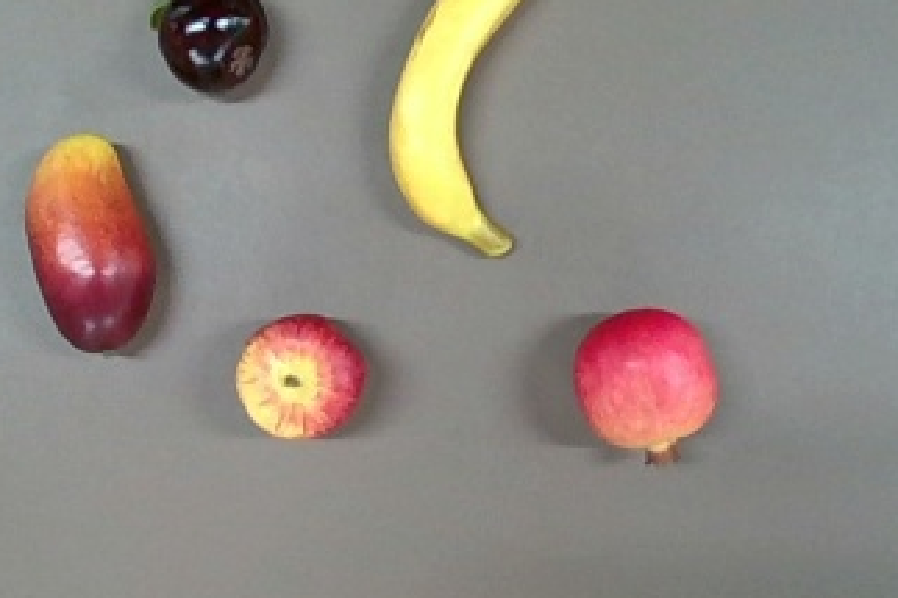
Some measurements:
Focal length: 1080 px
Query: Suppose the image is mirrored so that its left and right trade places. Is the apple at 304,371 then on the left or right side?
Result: right
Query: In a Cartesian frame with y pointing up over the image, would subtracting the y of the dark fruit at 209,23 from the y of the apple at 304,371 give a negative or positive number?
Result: negative
